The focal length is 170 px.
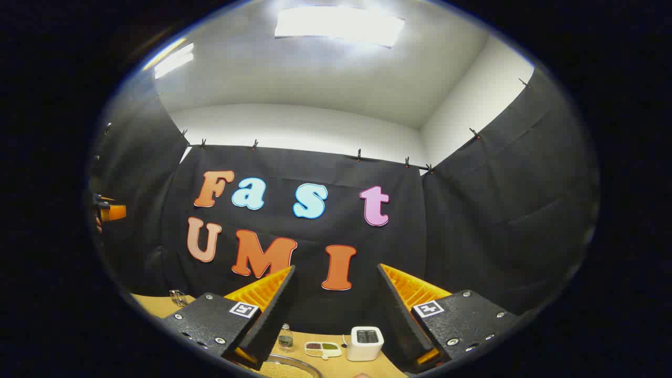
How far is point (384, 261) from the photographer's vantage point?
80.4 centimetres

